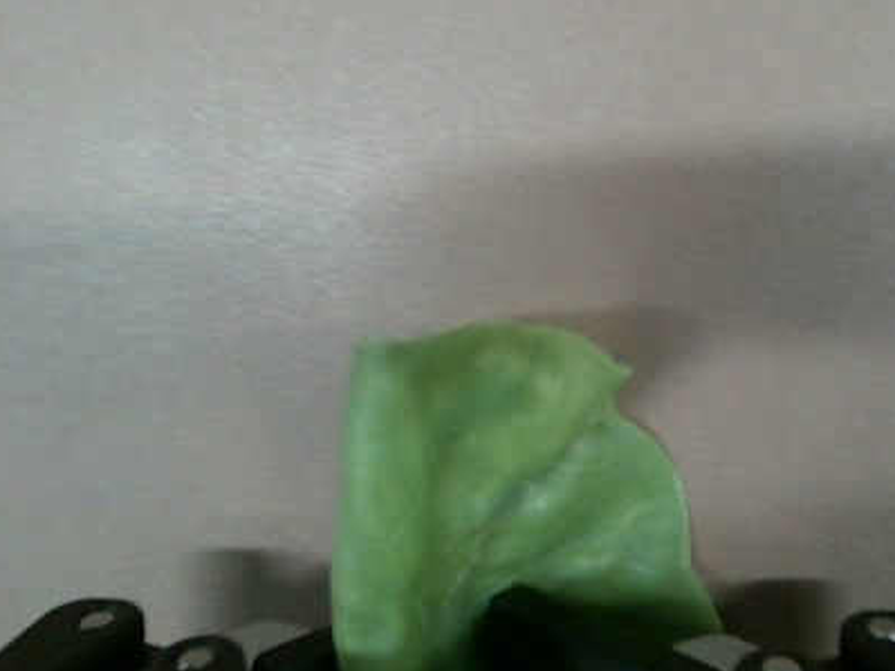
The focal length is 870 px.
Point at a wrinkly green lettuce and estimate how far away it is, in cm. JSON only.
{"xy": [494, 467], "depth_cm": 12.2}
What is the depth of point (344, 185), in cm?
13.9
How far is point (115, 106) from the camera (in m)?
0.141
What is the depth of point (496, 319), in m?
0.139
